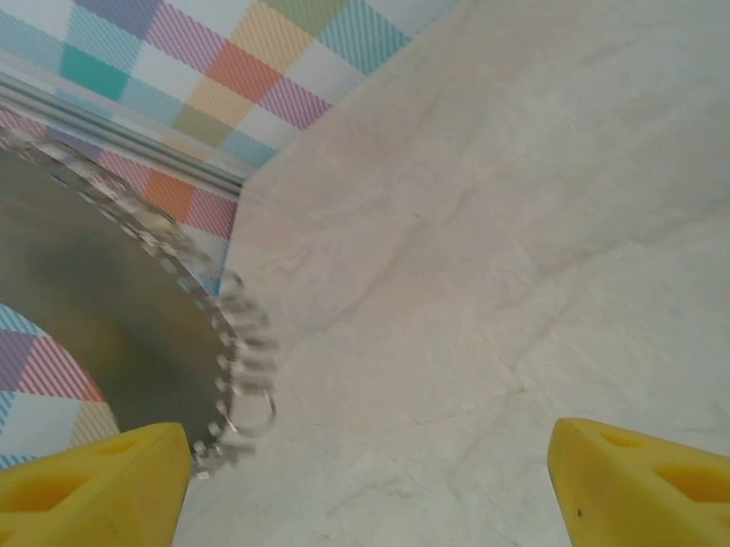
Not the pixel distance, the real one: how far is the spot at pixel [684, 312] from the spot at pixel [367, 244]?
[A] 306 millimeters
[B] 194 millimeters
[A]
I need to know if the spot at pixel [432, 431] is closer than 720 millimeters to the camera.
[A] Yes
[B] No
[A]
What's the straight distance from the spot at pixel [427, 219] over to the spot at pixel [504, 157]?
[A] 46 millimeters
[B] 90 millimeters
[B]
